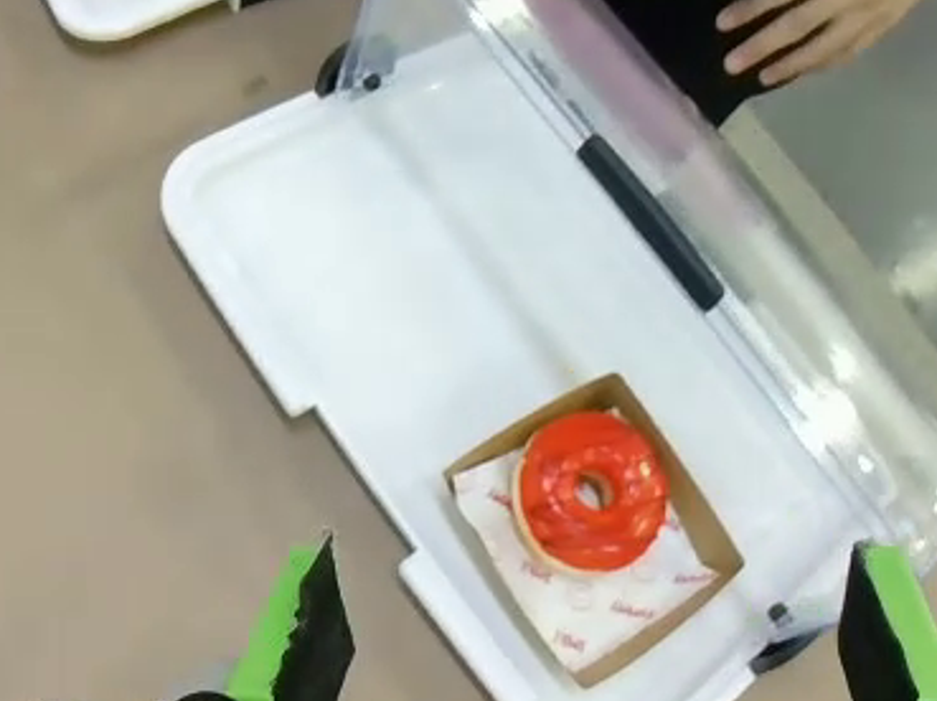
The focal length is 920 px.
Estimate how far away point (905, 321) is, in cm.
201.7
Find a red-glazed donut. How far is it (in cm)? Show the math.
Pixel: (582, 450)
Edge pixels: (590, 412), (590, 570)
Size in pixels = 570 - 412 = 158 px
Physical size ≈ 9.1 cm
Depth = focal length · physical size / size in pixels = 920 · 9.1 / 158 = 53.0 cm
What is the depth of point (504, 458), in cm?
52.3
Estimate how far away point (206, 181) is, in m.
0.527
